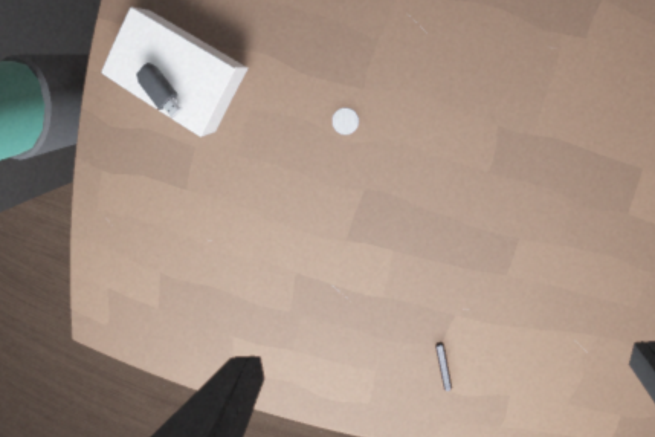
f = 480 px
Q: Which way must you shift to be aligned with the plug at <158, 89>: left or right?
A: Left
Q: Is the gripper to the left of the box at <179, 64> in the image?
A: No
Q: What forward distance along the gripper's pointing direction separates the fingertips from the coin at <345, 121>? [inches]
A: 10.2in
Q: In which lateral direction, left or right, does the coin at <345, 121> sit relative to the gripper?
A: Left
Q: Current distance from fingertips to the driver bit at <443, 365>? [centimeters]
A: 31.2cm
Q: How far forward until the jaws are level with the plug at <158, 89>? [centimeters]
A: 22.2cm
